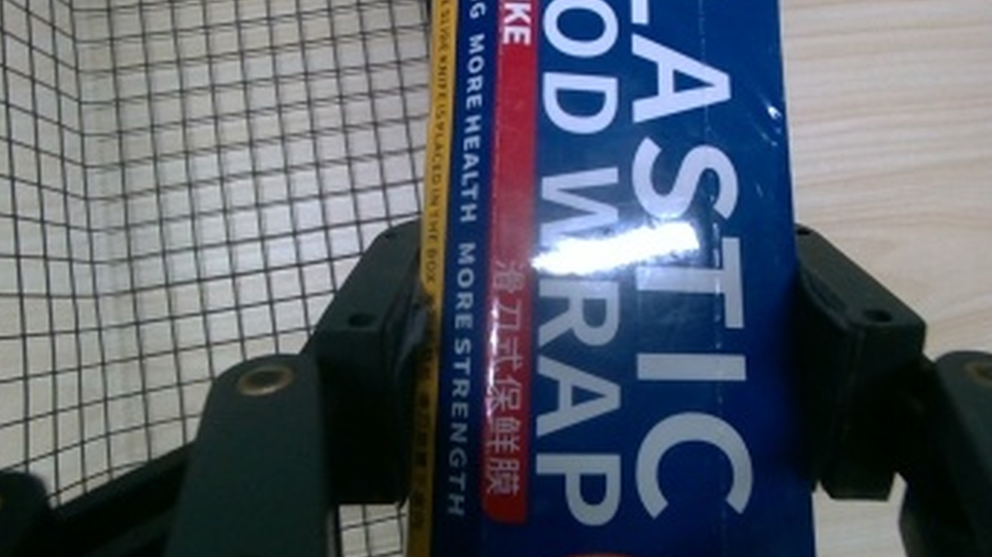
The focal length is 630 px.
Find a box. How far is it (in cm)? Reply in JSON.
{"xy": [610, 445], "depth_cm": 7.7}
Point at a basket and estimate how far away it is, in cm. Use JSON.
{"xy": [175, 18], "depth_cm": 26.4}
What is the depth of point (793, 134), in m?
0.275
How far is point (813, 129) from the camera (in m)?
0.276
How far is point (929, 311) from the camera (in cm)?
26.9
